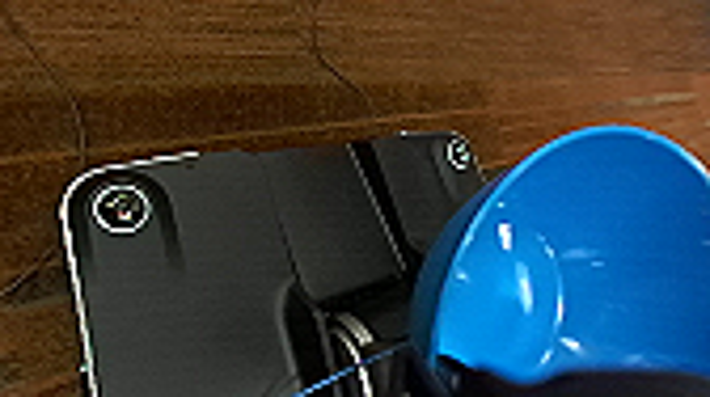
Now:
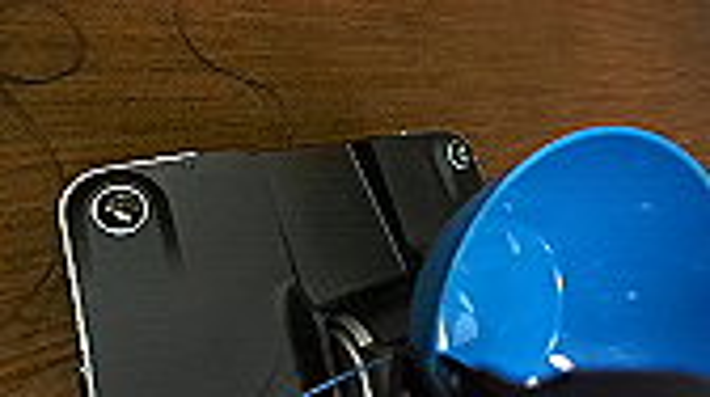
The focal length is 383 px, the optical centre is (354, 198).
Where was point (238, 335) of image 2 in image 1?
[239, 333]
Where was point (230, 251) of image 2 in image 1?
[230, 249]
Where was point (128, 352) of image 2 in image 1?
[130, 350]
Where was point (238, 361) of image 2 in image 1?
[239, 358]
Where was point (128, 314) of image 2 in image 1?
[130, 312]
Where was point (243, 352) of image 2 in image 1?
[243, 349]
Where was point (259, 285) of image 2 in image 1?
[260, 282]
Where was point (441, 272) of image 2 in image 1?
on the gripper
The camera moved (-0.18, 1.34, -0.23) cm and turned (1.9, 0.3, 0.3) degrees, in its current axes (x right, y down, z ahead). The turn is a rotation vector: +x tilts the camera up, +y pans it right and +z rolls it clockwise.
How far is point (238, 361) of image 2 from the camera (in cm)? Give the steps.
Match in image 1: (239, 358)
Lens distortion: small
Without the rotation = (239, 358) rotated by (-1.9, -0.3, -0.3) degrees = (236, 374)
Parallax in y = 374 - 361 = 13 px
Pixels from centre = 374 - 198 = 176 px
Depth = (focal length × move down - pixels from centre × move ahead) / parallax = (383 × 1.34 - 176 × (-0.23)) / 13 = (513.22 - (-40.48)) / 13 = 553.7 / 13 = 42.6 cm
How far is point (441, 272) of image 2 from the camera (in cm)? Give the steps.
Match in image 1: it moves with the camera, so can't triangulate
Estimated depth ≈ 14.6 cm
